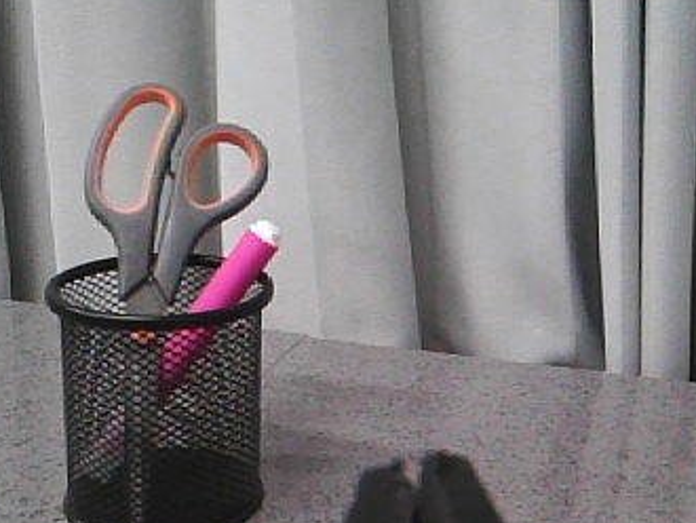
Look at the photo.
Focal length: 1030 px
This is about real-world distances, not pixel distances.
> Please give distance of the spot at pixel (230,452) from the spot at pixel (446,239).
Looks like 27.3 centimetres.
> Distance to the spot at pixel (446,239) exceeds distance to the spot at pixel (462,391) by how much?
My estimate is 8.9 centimetres.
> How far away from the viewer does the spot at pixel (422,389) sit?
It's 57.1 centimetres away.
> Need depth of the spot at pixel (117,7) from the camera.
The camera is 65.4 centimetres from the spot at pixel (117,7).
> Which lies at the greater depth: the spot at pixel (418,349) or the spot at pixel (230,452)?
The farther one is the spot at pixel (418,349).
